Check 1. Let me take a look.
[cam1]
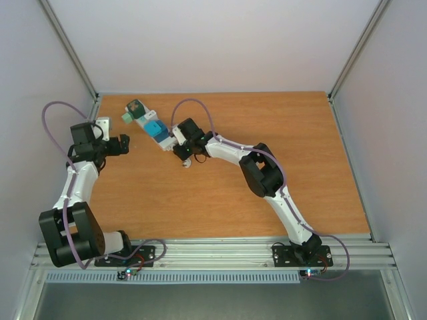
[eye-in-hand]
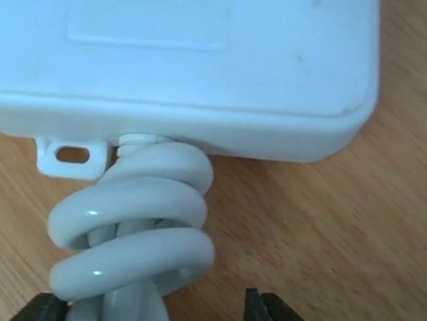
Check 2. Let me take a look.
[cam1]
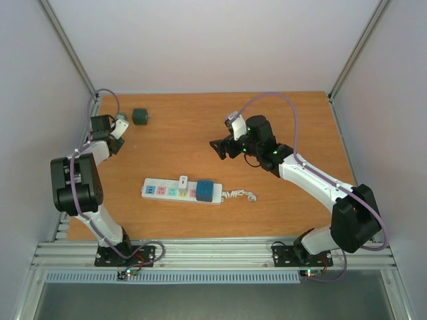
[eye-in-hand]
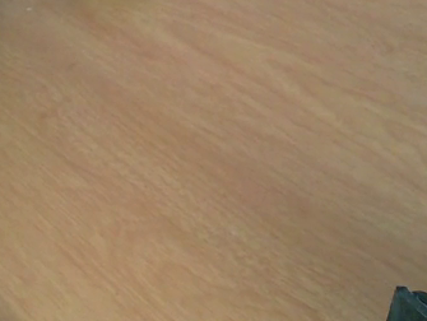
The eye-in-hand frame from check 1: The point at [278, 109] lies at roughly 8.2 centimeters from the camera.
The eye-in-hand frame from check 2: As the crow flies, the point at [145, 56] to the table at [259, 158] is 14.1 centimeters.
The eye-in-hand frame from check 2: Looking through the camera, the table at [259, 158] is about 36.2 centimeters away.
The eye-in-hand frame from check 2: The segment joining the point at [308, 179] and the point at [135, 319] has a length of 14.7 centimeters.
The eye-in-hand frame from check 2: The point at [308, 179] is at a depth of 35.1 centimeters.
